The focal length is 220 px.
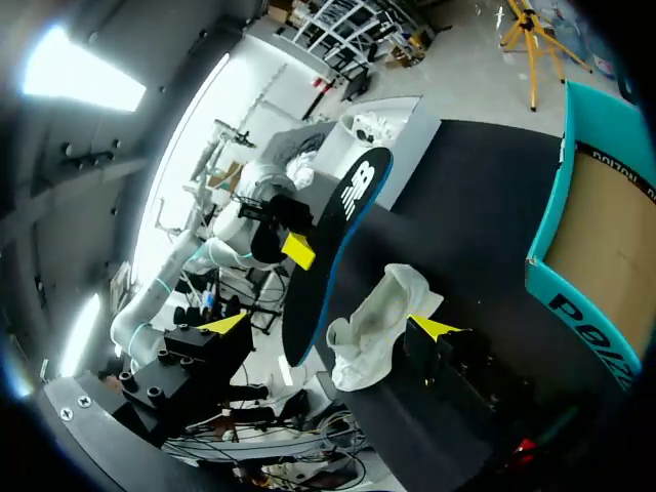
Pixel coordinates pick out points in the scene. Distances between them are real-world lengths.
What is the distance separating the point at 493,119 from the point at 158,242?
5.687m

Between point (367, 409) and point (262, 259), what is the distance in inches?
14.50

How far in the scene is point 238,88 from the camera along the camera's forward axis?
136.85 inches

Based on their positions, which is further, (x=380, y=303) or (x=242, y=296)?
(x=242, y=296)

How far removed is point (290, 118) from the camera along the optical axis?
3522 millimetres

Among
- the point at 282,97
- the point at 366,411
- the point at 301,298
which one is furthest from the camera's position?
the point at 282,97

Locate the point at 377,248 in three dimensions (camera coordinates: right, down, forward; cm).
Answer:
(11.3, 1.6, 50.4)

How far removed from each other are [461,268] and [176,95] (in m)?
5.120

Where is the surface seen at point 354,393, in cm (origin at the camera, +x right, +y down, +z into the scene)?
(5.4, 33.1, 39.0)

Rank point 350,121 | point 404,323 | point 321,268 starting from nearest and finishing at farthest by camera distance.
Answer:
point 321,268 < point 404,323 < point 350,121

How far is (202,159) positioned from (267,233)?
4.735ft

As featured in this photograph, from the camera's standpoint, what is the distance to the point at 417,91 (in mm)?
1791

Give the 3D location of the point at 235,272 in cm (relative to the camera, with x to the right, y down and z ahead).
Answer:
(-104.0, 33.4, 222.2)

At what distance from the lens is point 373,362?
33.3 centimetres

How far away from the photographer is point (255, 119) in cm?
355.8

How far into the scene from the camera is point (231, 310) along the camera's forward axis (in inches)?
91.16

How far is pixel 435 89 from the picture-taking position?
1579 mm

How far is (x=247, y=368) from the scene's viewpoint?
2.460m

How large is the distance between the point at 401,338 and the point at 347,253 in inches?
10.97

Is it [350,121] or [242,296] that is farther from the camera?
[242,296]

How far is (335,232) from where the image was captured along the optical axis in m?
0.199

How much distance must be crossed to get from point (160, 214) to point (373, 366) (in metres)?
2.233

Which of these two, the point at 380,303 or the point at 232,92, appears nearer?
the point at 380,303
